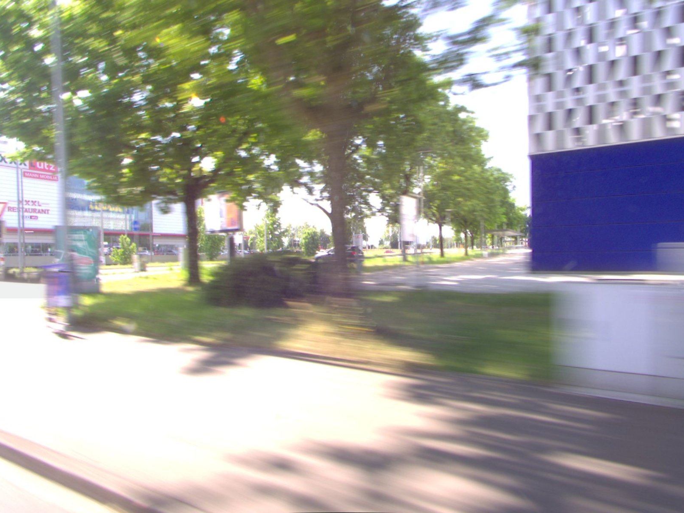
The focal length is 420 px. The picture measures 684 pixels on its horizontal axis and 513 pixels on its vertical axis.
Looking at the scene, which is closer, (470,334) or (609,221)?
(470,334)

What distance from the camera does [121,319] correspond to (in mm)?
8581

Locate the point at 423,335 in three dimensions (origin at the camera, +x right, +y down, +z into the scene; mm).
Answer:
(1177, 1101, 6084)

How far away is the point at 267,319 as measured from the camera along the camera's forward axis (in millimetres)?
8401

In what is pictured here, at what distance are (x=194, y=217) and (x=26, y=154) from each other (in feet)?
20.8

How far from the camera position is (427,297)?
34.7 ft

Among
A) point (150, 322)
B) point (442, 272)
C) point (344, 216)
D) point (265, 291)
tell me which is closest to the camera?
point (344, 216)

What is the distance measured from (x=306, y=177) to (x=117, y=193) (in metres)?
9.48

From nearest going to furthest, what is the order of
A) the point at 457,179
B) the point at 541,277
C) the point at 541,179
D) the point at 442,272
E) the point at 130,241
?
the point at 541,277
the point at 541,179
the point at 442,272
the point at 457,179
the point at 130,241

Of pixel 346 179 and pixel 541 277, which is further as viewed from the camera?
pixel 541 277

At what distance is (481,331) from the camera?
21.1 ft

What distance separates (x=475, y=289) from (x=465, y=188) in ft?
104

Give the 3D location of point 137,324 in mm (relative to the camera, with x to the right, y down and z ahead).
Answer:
(-3904, 1252, 7978)

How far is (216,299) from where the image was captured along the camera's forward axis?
10488 millimetres

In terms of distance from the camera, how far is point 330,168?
6.19 metres

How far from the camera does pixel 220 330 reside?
24.1ft

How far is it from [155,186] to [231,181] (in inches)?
112

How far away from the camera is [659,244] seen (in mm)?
15570

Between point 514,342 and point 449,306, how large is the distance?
3561 mm

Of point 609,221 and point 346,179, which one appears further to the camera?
point 609,221

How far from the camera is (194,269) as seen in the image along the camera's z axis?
1676 cm

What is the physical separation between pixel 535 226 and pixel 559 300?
9.36 m

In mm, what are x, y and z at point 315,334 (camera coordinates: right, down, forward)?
(-383, 1082, 6076)
